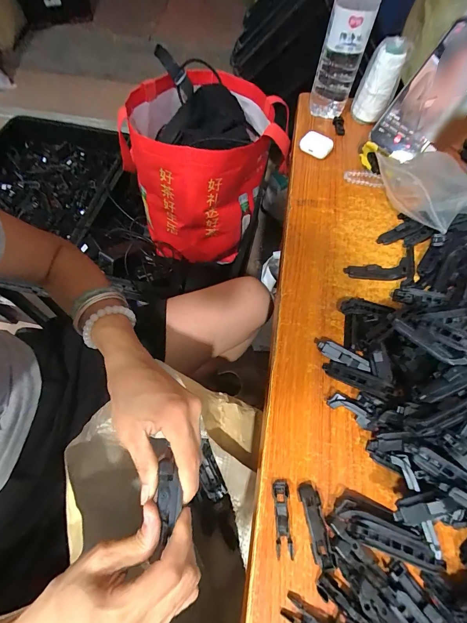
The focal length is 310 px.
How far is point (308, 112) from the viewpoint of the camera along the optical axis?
0.576 meters

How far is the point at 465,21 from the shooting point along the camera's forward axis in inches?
16.65

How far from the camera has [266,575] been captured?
25.0 centimetres

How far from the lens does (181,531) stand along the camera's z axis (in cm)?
21.3

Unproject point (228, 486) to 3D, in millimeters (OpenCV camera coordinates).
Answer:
(-5, 207, 365)

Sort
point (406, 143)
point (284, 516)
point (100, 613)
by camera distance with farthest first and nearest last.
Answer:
point (406, 143)
point (284, 516)
point (100, 613)

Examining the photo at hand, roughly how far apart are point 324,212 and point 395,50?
0.939 feet

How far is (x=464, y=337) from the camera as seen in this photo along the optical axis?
0.285 m

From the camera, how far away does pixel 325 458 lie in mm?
294

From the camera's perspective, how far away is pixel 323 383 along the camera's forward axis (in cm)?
33.0

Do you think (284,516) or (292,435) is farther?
(292,435)

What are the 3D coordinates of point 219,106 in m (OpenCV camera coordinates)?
(-0.030, -0.435, 0.654)

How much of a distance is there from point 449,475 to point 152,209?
0.664 metres

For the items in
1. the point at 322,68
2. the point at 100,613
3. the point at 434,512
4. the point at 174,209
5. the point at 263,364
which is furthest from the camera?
the point at 263,364

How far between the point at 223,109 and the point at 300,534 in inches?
28.82

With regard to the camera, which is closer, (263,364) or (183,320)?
(183,320)

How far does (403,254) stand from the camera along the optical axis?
42.0 centimetres

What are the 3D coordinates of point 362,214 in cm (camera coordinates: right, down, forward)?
(19.0, -14.3, 45.5)

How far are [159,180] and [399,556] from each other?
625mm

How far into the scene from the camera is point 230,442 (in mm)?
374

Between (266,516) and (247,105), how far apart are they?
29.01 inches

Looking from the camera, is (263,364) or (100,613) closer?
(100,613)

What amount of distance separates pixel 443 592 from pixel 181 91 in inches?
32.70
